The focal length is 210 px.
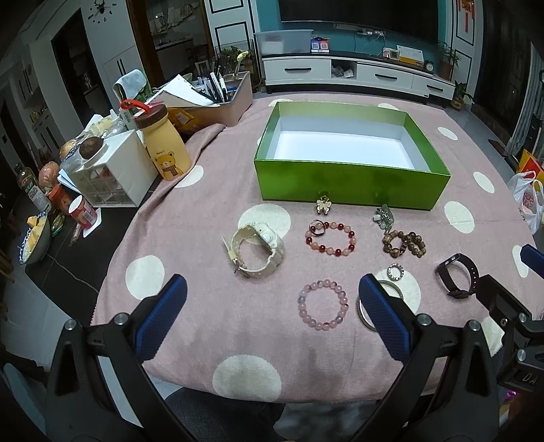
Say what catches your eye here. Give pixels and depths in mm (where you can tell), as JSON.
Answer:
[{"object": "yellow bear bottle", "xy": [163, 143], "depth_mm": 317}, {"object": "red-pink bead bracelet", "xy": [332, 238]}, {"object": "black band", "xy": [457, 275]}, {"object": "brown bead bracelet", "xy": [405, 243]}, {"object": "pink polka-dot cloth", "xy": [204, 211], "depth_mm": 311}, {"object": "pale pink bead bracelet", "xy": [323, 304]}]

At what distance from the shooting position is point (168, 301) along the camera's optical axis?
3.34 inches

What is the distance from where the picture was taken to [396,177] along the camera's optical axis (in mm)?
231

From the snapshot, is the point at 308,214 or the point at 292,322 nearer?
the point at 292,322

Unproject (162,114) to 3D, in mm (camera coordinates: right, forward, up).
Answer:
(-185, 288, 171)

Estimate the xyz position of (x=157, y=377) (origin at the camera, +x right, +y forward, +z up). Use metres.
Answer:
(-0.134, 0.161, -0.189)

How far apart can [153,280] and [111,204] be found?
0.247 meters

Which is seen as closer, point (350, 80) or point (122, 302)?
point (122, 302)

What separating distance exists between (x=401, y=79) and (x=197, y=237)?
2.166 m

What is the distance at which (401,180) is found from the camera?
0.232 meters

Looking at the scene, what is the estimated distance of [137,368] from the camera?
40mm

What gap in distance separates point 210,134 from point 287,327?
41.0cm

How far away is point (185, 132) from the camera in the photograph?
1.496ft

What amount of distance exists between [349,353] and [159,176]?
44.6 centimetres

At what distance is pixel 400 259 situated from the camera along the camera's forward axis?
0.225 m

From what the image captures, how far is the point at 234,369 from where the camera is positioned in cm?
17.2

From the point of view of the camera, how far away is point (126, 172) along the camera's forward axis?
0.303m

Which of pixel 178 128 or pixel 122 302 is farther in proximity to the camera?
pixel 178 128
